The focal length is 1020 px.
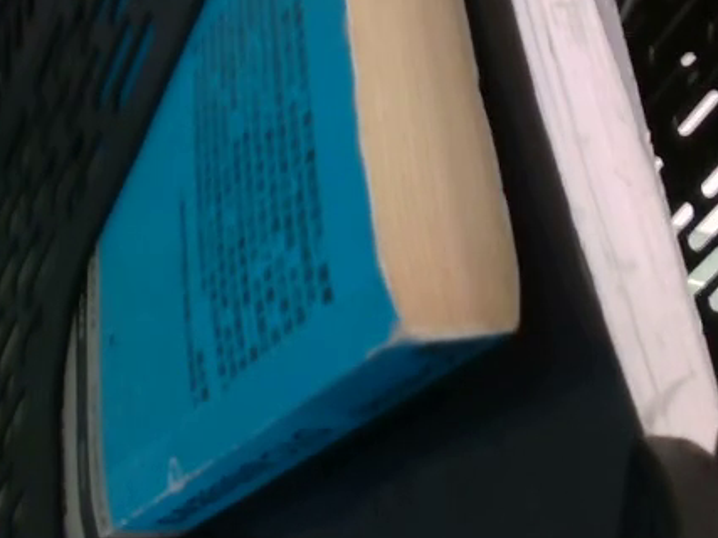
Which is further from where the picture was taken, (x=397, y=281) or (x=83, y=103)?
(x=83, y=103)

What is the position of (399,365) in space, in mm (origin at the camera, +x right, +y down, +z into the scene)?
(5, 13, 133)

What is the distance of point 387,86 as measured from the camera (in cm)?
14.0

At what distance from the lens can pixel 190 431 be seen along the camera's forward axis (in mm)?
175

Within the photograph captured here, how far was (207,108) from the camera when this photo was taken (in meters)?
0.18

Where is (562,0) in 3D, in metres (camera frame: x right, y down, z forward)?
(0.028, -0.037, 0.144)

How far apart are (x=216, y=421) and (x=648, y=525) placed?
79 millimetres

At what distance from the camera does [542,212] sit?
0.13 meters

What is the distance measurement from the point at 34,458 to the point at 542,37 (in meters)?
0.17

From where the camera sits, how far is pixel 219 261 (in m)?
0.17

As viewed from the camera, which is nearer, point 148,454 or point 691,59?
point 148,454

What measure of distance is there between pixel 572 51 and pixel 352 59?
1.18 inches

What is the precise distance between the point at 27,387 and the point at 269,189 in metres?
0.13

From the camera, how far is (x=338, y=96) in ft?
0.47

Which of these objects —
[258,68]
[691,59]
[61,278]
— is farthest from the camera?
[691,59]

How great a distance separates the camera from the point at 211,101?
0.602 ft

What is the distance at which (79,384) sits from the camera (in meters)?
0.23

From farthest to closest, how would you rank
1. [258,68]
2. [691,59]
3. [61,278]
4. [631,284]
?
[691,59] > [61,278] > [258,68] > [631,284]

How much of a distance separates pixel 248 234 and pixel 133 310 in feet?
0.17

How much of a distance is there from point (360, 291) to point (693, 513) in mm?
51

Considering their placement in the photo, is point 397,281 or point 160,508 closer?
point 397,281

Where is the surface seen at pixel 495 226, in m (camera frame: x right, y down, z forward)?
(0.018, -0.006, 0.136)

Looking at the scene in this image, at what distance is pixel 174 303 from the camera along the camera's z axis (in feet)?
0.61
